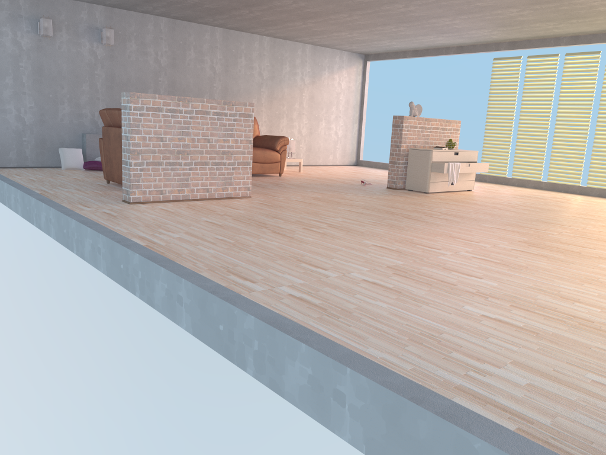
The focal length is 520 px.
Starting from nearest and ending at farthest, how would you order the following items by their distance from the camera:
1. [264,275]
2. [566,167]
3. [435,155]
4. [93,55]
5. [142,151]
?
[264,275] → [142,151] → [435,155] → [93,55] → [566,167]

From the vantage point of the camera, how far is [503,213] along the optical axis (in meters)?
5.88

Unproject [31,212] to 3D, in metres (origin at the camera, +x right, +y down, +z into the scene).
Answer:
(-2.29, -0.12, 4.41)

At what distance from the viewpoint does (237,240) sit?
3.78 metres

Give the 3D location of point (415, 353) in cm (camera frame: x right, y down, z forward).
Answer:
(44, 49, 203)

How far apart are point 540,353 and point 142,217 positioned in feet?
11.0

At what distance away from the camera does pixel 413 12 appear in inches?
288

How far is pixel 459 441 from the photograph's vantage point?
4.21 feet

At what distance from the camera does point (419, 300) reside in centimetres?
267

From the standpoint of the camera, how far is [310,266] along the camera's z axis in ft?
10.5

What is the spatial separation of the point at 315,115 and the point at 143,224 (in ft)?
24.6

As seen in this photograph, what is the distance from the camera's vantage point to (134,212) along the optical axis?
4.68 meters

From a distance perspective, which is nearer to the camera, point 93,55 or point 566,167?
point 93,55

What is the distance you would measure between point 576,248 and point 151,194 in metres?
3.86

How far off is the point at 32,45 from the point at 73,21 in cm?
71

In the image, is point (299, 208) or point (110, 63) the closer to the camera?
point (299, 208)

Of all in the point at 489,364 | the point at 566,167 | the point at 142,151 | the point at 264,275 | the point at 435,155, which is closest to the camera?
the point at 489,364

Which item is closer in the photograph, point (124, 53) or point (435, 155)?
point (435, 155)

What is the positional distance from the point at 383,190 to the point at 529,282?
4.46 m

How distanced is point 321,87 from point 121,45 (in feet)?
14.0

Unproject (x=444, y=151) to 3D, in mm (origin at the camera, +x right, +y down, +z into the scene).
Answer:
(2008, -1069, 7437)

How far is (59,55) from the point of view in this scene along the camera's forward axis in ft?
25.5

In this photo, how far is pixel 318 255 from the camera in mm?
3502
